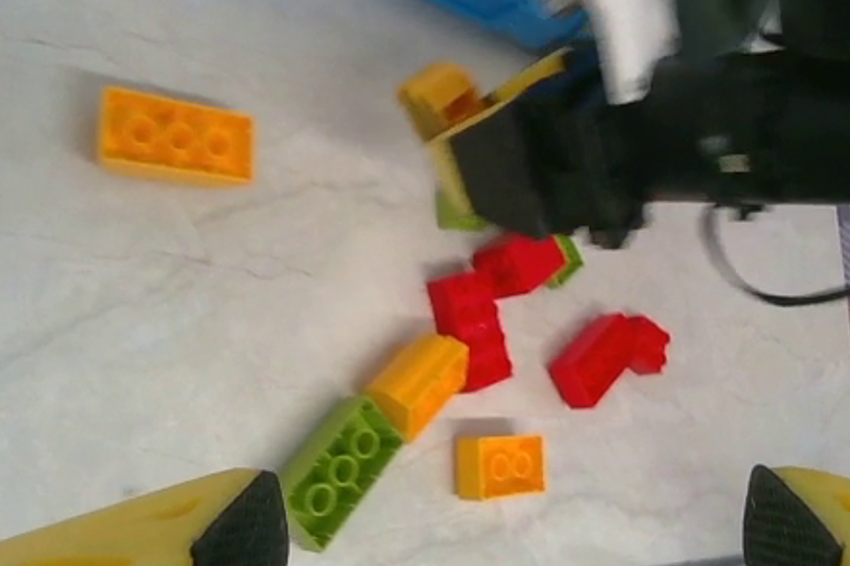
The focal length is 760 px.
Question: If the lime green lego located at x=346, y=454 is the target, is a rightward correction in the camera view the wrong move?
Answer: yes

Question: For the chunky green brick located at x=555, y=281 to come late in a sideways sweep across the picture, which side should the sweep start on, right or left?
Answer: left

Question: Tapping the chunky green brick located at x=555, y=281 on its left edge sends it which way, away from the centre or toward the centre of the image?
Answer: away from the centre

Question: With a gradient filter shading the lower part of the frame, which of the lime green lego located at x=346, y=454 or the chunky green brick located at x=555, y=281 receives heavier shading?
Answer: the lime green lego

